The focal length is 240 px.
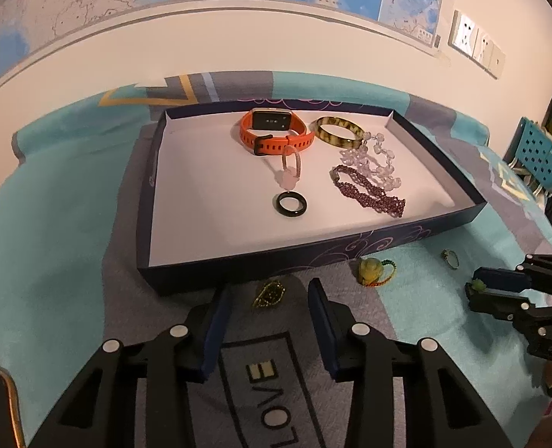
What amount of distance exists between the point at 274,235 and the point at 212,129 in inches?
5.68

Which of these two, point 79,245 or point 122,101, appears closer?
point 79,245

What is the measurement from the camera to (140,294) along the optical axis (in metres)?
0.12

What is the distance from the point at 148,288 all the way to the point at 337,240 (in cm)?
10.9

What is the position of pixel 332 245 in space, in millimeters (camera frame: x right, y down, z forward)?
(30, 12, 122)

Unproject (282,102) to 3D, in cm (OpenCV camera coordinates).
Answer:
(0.7, -13.4, 23.7)

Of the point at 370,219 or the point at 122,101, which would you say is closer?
the point at 370,219

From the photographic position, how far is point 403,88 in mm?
332

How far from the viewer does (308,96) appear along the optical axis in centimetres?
30.1

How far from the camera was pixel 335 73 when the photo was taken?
29.9cm

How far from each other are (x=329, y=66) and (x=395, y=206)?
0.25 metres

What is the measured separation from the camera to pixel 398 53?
0.913 ft

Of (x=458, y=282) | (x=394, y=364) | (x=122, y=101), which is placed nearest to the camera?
(x=394, y=364)

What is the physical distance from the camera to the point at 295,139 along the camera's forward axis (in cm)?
20.0

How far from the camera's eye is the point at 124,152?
19.7 cm

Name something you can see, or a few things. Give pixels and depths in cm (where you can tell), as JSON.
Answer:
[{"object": "orange watch", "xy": [274, 131]}, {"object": "dark box", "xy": [229, 264], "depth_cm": 10.9}, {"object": "small gold-edged pendant", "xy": [268, 293], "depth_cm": 12.7}, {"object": "yellow charm", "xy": [370, 271], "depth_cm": 13.5}]

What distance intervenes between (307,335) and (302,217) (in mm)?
81

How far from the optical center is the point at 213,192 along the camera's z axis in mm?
168
